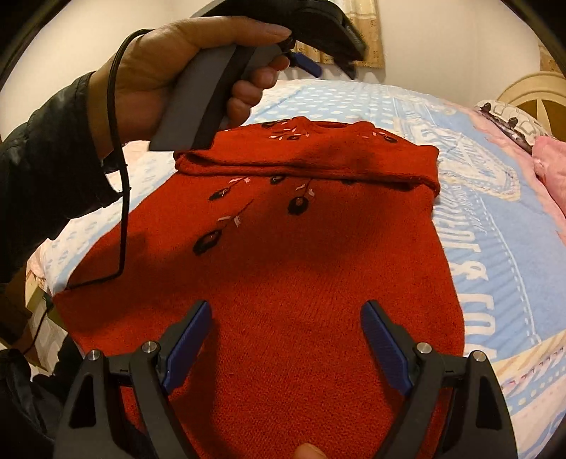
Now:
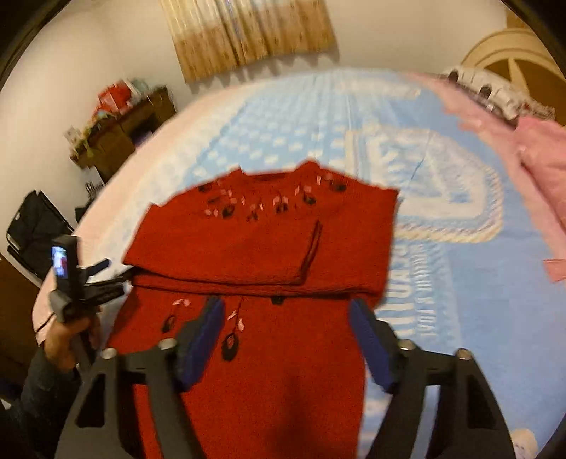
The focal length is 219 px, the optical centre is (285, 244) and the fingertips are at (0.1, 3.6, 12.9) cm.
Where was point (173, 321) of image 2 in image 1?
[225, 192]
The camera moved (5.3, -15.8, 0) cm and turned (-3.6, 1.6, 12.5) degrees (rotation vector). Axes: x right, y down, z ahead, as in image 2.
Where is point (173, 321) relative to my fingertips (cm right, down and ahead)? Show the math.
In image 1: (225, 192)
Lens distortion: too large to triangulate
Depth ≈ 24.0 cm
Right of the camera ≈ -14.3 cm
Down from the camera ≈ 9.9 cm
From the fingertips = (right, down, depth) - fingertips = (-14.3, 9.9, 24.0) - (0.1, 3.6, 12.9) = (-14.4, 6.3, 11.1) cm
Between the fingers? no
